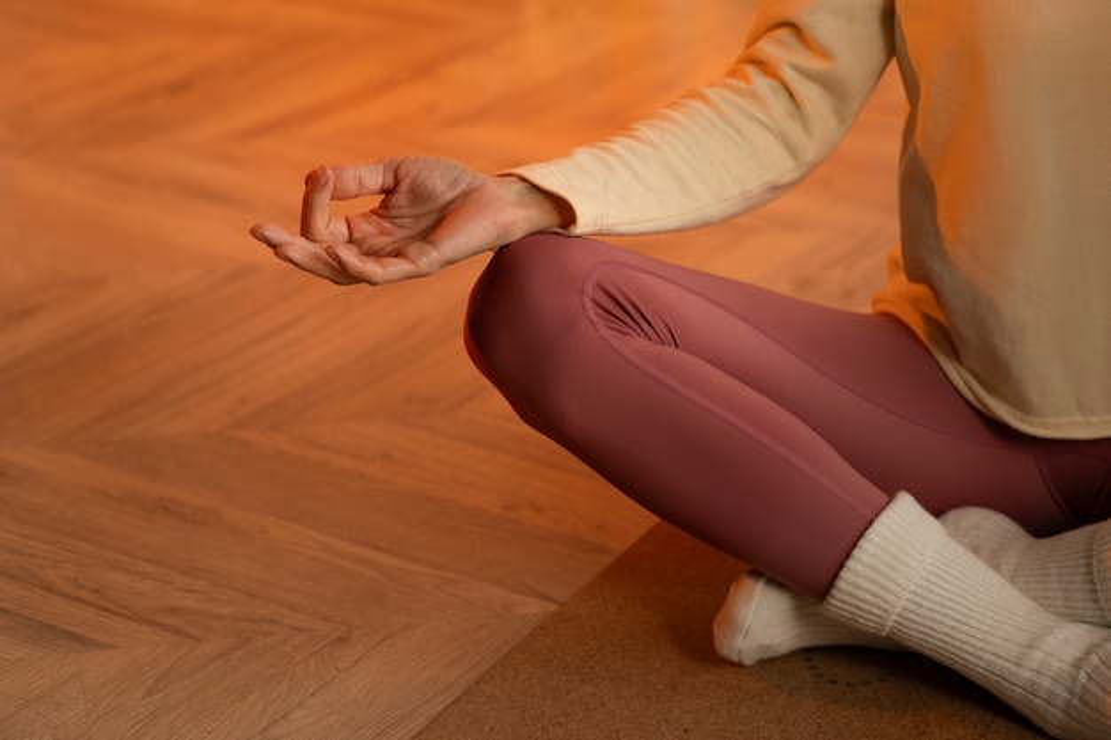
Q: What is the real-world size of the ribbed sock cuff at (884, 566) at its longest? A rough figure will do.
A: 0.1 m
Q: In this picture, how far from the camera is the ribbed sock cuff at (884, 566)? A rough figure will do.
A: 1.8 m
